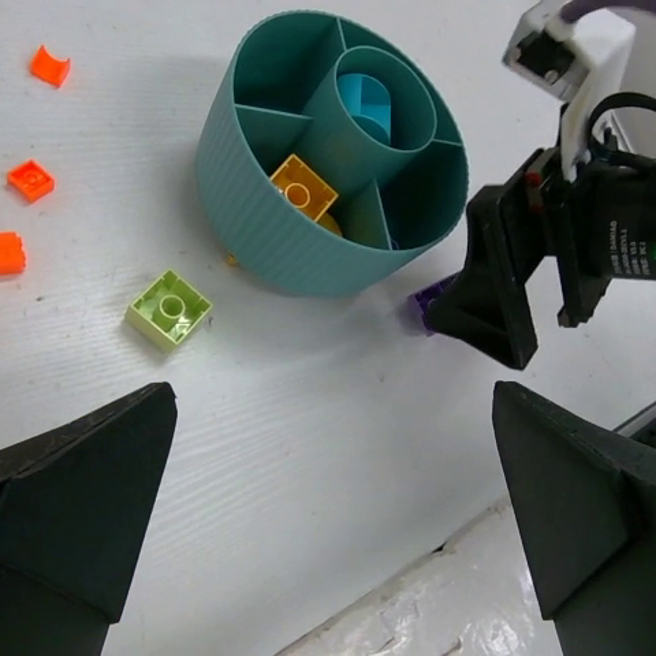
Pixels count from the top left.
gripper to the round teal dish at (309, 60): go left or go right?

Going by the photo, left.

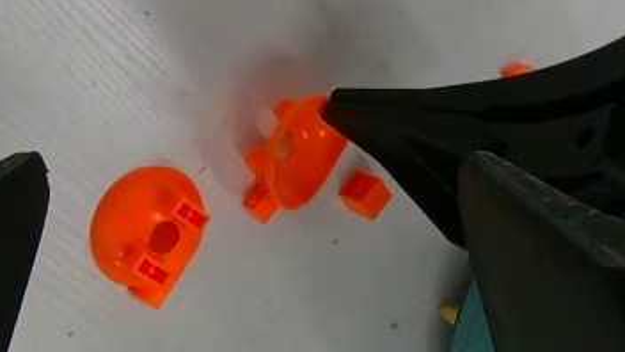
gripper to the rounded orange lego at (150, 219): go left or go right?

Going by the photo, left.

